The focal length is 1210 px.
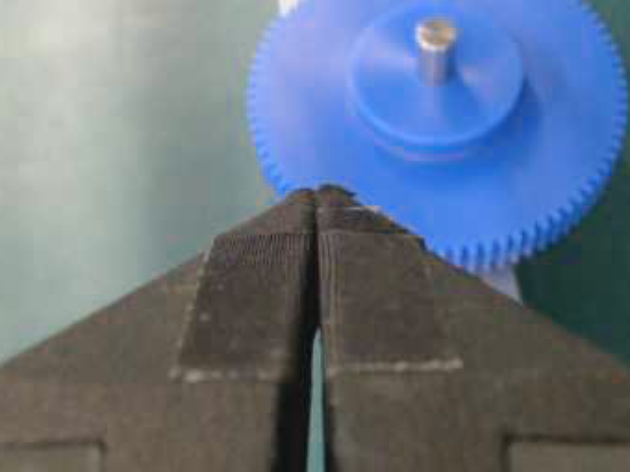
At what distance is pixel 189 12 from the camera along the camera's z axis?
1.526 ft

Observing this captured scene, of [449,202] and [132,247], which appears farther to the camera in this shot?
[132,247]

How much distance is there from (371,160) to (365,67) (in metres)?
0.029

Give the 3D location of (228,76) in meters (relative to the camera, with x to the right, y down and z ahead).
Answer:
(-0.032, -0.060, 0.449)

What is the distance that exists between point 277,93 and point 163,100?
0.270 ft

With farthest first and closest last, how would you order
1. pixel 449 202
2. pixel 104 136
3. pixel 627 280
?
pixel 104 136 > pixel 627 280 > pixel 449 202

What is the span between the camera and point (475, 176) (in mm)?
358

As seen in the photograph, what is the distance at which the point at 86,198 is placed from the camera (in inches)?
16.85

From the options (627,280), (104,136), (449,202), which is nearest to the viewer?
(449,202)

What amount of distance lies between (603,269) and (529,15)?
0.087 metres

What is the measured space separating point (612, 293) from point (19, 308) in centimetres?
19.8

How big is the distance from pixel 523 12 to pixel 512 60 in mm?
29

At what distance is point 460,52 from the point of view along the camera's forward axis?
0.366m

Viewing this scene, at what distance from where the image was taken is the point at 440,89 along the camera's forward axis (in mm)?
360

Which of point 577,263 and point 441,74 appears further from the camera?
point 577,263

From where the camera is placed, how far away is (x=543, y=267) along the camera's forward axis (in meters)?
0.400

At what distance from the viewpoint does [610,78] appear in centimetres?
36.9

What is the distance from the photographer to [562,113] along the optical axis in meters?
0.365

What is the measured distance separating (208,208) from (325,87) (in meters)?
0.071

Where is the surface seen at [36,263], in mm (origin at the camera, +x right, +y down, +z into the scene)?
(-96, 10, 417)

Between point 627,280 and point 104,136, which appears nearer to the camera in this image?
point 627,280

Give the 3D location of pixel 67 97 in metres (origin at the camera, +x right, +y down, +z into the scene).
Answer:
(-0.092, -0.052, 0.450)

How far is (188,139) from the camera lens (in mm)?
437
